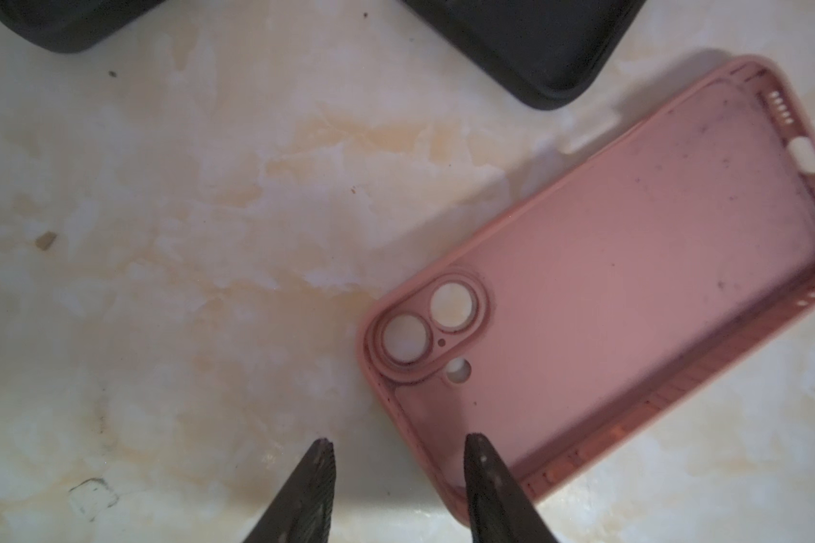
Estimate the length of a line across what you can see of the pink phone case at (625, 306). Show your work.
Actual size ≈ 7.8 cm
Edges: (543, 189), (688, 395)
Size in the image = √((688 - 543)² + (395 - 189)²) = 252 px
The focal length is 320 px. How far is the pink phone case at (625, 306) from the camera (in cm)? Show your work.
Depth = focal length · actual size / size in the image = 320 · 7.8 / 252 = 9.9 cm
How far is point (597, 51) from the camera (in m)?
0.099
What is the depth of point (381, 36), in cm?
10.1
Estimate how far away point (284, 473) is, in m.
0.104
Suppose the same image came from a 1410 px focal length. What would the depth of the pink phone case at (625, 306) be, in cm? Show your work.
Depth = focal length · actual size / size in the image = 1410 · 7.8 / 252 = 43.6 cm
